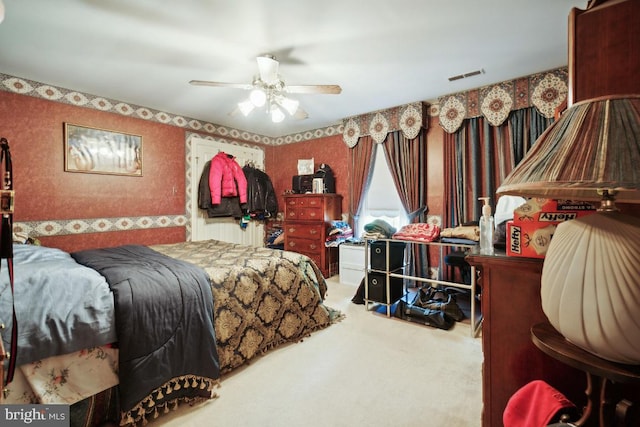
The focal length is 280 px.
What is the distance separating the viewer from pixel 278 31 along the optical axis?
2053 mm

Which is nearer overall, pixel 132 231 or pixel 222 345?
pixel 222 345

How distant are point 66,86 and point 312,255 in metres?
3.51

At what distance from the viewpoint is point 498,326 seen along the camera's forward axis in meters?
1.05

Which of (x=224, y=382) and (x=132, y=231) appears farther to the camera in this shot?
(x=132, y=231)

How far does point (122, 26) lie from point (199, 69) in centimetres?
69

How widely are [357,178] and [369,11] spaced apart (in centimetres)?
253

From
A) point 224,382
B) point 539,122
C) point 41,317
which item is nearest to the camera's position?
point 41,317

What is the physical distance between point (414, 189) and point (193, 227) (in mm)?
3212

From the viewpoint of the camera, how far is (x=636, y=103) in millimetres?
600

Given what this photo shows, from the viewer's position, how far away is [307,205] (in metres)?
4.30

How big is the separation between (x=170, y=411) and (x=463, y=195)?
11.1ft

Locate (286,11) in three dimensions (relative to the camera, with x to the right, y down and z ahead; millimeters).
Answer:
(-221, -1335, 1852)

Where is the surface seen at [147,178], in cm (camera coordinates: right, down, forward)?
(-227, -46, 369)

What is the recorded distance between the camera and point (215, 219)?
14.6ft

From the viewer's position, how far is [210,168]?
4230 mm

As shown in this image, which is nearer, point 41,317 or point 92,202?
point 41,317

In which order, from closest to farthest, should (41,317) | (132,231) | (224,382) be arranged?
(41,317), (224,382), (132,231)

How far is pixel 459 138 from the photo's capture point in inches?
133

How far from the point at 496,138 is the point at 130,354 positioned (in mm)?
3759

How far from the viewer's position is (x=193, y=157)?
13.5ft

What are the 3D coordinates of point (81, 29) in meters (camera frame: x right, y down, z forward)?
(-1.73, -1.33, 2.03)

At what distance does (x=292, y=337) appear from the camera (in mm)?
2340
